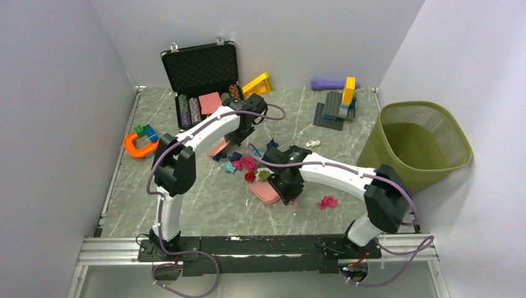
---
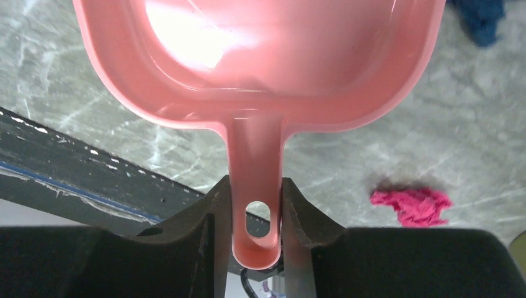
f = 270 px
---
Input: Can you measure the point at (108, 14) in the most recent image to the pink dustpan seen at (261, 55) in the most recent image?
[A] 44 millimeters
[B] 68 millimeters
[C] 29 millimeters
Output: B
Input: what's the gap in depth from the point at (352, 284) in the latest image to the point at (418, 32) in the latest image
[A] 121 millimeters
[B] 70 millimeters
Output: B
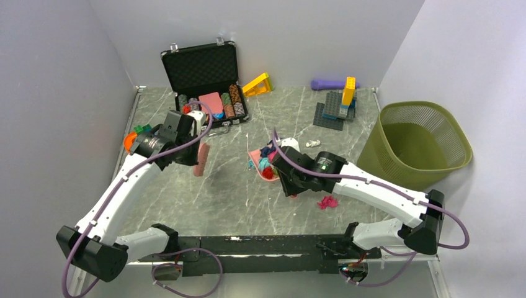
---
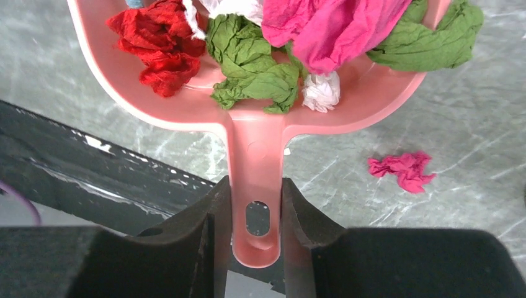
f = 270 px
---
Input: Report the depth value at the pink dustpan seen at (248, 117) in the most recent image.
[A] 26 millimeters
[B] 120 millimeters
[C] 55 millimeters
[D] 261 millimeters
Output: B
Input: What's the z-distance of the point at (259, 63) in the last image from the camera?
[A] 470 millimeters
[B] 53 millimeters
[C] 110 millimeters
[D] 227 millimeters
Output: C
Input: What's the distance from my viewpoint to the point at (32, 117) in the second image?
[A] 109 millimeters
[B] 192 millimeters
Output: B
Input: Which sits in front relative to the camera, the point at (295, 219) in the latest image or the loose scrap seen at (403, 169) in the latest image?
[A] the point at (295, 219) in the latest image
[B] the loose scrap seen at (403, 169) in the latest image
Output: A
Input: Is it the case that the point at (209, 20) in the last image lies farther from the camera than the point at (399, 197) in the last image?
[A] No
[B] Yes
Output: A
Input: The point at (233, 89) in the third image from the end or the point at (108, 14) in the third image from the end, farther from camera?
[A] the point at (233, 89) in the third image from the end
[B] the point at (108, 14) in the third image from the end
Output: A
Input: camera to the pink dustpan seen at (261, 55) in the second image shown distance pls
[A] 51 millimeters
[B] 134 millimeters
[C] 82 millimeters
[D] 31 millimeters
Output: B
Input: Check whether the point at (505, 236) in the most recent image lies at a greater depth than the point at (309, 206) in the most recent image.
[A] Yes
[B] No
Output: A
